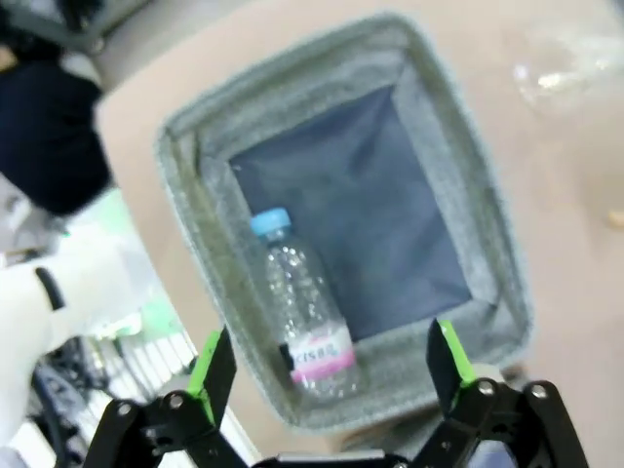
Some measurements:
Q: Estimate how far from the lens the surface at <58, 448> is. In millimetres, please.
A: 287 millimetres
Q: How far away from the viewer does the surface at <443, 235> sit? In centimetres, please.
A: 30.2 centimetres
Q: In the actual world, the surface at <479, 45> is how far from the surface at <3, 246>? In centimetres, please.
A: 196.1 centimetres
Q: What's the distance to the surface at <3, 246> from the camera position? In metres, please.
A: 1.283 metres
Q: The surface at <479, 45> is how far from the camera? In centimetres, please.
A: 27.8 centimetres
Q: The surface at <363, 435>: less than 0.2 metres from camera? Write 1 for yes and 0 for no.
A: 0
